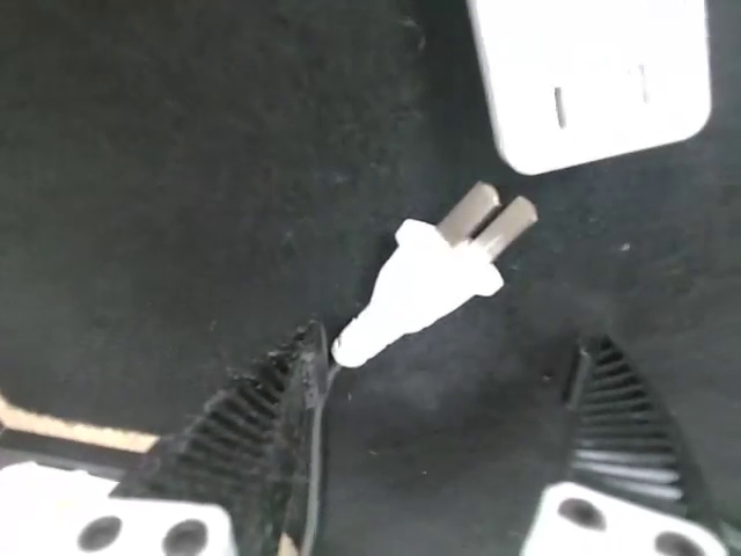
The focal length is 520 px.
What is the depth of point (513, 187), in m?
0.109
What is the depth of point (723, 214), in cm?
11.1
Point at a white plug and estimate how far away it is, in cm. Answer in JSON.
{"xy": [446, 279], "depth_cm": 11.1}
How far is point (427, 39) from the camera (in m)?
0.097
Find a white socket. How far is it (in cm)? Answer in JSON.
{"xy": [591, 81], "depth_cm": 8.1}
